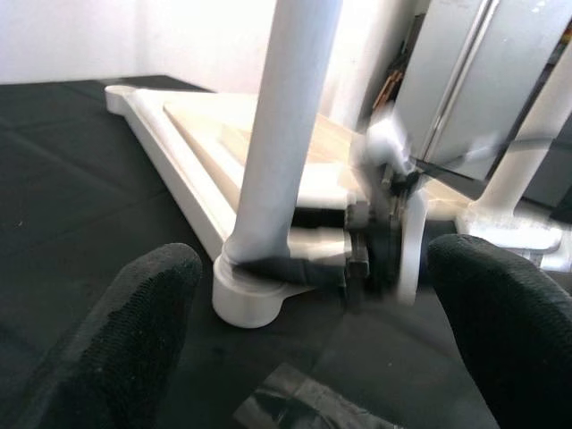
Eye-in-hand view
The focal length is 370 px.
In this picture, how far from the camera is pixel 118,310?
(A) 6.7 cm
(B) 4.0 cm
(A) 6.7 cm
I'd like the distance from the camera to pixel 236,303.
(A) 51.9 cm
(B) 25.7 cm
(B) 25.7 cm
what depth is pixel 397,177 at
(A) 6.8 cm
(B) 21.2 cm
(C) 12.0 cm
(B) 21.2 cm
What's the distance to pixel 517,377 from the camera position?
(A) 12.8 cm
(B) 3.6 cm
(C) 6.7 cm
(C) 6.7 cm
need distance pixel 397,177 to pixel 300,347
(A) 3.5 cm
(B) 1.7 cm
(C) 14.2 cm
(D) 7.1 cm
(C) 14.2 cm
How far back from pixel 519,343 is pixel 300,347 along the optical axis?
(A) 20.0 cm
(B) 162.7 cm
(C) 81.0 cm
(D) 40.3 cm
(A) 20.0 cm
